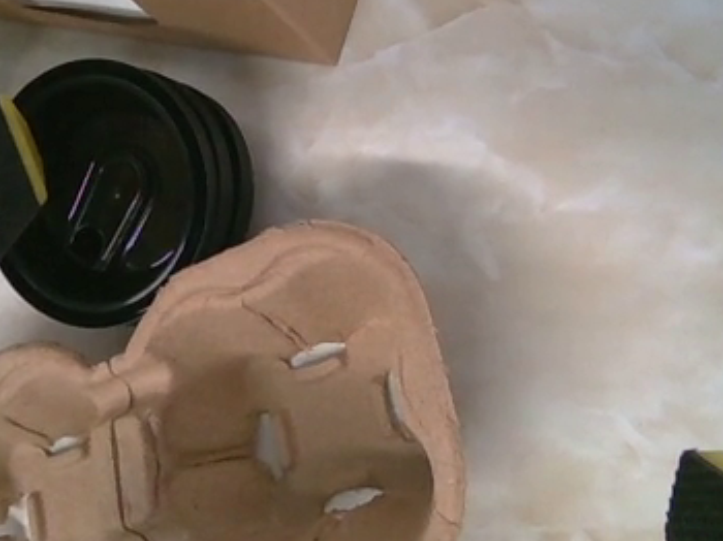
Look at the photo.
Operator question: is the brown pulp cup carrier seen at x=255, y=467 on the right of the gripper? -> No
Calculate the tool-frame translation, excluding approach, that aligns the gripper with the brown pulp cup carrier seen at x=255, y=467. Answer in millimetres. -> Shift 18 mm to the left and 130 mm down.
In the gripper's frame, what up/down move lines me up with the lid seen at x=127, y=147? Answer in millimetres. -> The gripper's vertical error to the lid seen at x=127, y=147, expressed in its own frame, is 44 mm down.
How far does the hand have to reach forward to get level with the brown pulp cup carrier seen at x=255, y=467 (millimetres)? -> Around 134 mm to go.
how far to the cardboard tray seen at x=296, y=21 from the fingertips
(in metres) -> It measures 0.200 m.
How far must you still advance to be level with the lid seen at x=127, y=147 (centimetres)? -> 20.5 cm along the approach axis.
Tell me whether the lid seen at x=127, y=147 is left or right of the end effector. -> Pretty sure it's left.
